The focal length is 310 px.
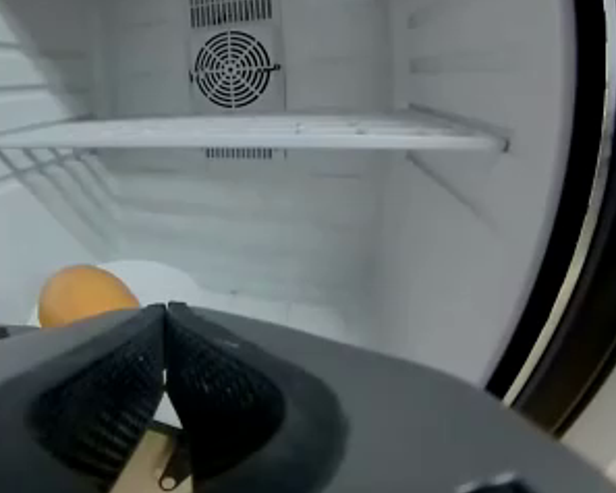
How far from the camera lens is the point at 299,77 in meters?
0.276

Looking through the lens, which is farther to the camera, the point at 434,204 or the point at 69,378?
the point at 434,204

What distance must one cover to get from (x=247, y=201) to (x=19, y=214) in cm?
23.3

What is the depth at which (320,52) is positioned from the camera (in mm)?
266

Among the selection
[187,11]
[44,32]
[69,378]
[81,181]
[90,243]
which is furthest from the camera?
[90,243]

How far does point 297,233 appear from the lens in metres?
0.360

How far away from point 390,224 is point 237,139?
0.214m

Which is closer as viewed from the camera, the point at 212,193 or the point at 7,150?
the point at 7,150

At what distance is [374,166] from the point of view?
326 millimetres

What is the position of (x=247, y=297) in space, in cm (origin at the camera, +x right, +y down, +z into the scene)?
(-6.4, 5.7, 35.9)

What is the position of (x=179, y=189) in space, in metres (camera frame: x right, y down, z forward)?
(-0.144, -0.061, 0.336)

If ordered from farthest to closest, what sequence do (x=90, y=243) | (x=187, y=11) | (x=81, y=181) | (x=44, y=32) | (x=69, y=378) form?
(x=90, y=243), (x=81, y=181), (x=187, y=11), (x=44, y=32), (x=69, y=378)

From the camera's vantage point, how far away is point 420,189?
10.41 inches

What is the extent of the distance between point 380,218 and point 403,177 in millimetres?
65

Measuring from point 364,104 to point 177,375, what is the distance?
0.275m

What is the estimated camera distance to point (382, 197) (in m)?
0.342

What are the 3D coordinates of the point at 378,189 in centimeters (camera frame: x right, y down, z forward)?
(7.3, -5.5, 33.7)

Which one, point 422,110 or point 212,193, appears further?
point 212,193

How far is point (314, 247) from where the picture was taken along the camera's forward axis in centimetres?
36.7

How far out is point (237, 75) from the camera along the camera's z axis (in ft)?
0.886

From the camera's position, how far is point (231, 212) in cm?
34.9

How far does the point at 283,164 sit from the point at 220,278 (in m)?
0.159

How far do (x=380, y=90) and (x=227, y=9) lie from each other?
0.168 meters
